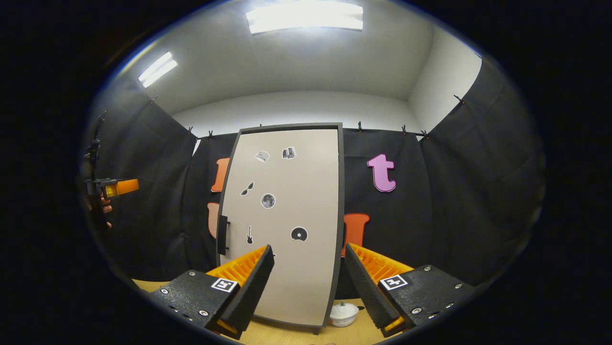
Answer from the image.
Which is further off, the surface at (x=239, y=95) or the surface at (x=359, y=149)? Format: JSON

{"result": "surface at (x=239, y=95)"}

I'd like the distance from the camera to the surface at (x=383, y=275). Use meters. Roughly is fine. Format: JSON

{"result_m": 0.07}

How far back from the lens is the surface at (x=394, y=158) in meters? Roughly is fine. Format: JSON

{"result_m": 0.86}

As seen in the photo, which lies farther from the camera: the surface at (x=233, y=116) or the surface at (x=396, y=257)? Format: JSON

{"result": "surface at (x=233, y=116)"}

How far apart are the surface at (x=394, y=158) and the surface at (x=383, y=275) in real space, point to point in meters? Roughly is fine. Format: JSON

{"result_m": 0.96}

the depth at the surface at (x=299, y=245) in meters? Roughly is fine. Format: JSON

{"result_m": 0.35}

Now find how far the surface at (x=233, y=116) is from the surface at (x=396, y=257). Use meters. Roughly is fine. Format: JSON

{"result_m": 2.21}

